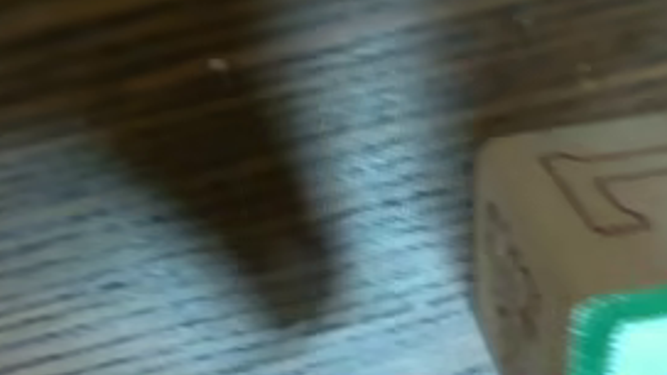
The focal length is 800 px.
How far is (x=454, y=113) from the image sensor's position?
0.09m

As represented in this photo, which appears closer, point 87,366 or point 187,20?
point 187,20

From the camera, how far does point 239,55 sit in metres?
0.09

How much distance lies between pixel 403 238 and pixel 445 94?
20 mm

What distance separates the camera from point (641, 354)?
0.07m

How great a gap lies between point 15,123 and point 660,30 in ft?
0.24

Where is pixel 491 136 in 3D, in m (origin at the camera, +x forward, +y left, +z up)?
(0.096, -0.019, 0.006)

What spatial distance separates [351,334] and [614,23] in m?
0.05

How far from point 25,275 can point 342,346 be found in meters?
0.04

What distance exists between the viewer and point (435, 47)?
8.9 centimetres

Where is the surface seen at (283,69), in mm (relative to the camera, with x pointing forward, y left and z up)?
(87, 6, 13)

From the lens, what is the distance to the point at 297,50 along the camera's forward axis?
0.09m

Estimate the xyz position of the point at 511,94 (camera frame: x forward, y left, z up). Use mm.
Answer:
(93, -21, 11)

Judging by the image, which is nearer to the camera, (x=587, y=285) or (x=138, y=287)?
(x=587, y=285)

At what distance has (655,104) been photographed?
0.316 ft

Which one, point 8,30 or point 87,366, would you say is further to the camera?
point 87,366

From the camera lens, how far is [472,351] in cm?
11.4

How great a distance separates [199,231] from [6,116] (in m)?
0.03

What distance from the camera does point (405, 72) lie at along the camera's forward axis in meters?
0.09

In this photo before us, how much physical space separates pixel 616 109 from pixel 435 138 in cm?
2.2

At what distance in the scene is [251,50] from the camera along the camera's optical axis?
0.09 m
